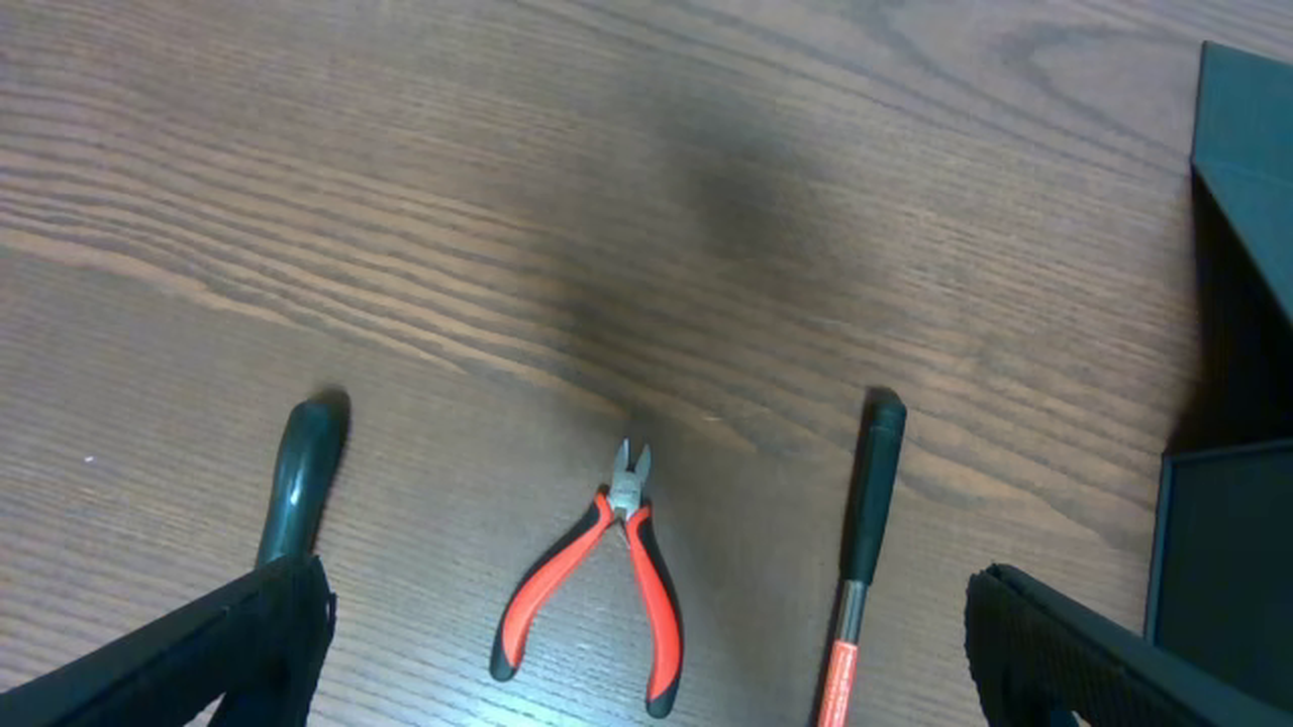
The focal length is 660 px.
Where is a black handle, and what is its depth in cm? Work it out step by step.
Location: (316, 431)
Edge pixels: (275, 472), (327, 486)
Span in the image = √((327 − 275)² + (486 − 472)²) = 54 px
True span ≈ 2.1 cm
Depth = focal length × true span / span in the image = 660 × 2.1 / 54 = 25.7 cm
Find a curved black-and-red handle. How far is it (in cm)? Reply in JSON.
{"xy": [558, 562], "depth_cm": 26.9}
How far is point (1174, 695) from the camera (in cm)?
6.0
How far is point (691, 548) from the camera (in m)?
0.28
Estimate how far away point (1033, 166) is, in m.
0.34
